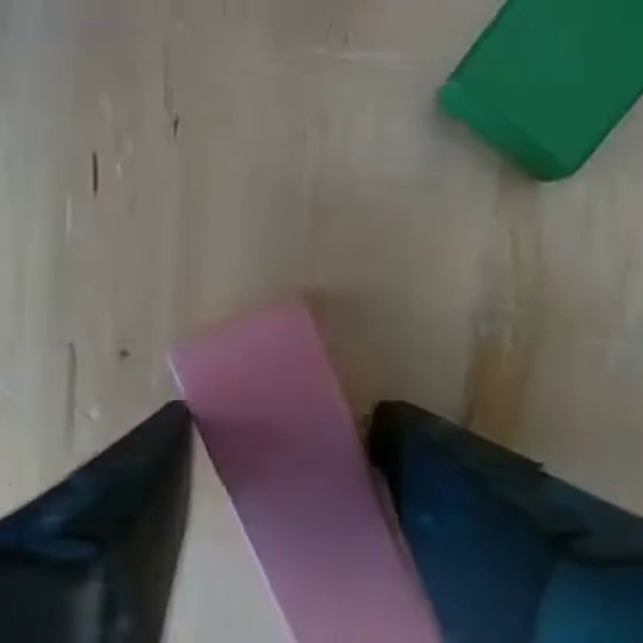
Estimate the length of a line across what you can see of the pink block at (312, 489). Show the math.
Real span ≈ 2.2 cm
Opposite edges: (240, 519), (370, 465)
Span in the image = √((370 - 240)² + (519 - 465)²) = 141 px
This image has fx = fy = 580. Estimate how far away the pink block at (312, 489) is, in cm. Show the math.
Distance from the camera = focal length · real span / span in the image = 580 · 2.2 / 141 = 9.0 cm
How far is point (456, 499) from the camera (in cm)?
7.8
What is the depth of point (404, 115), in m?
0.09
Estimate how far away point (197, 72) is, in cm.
9.0
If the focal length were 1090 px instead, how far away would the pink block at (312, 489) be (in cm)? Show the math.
Distance from the camera = focal length · real span / span in the image = 1090 · 2.2 / 141 = 17.0 cm
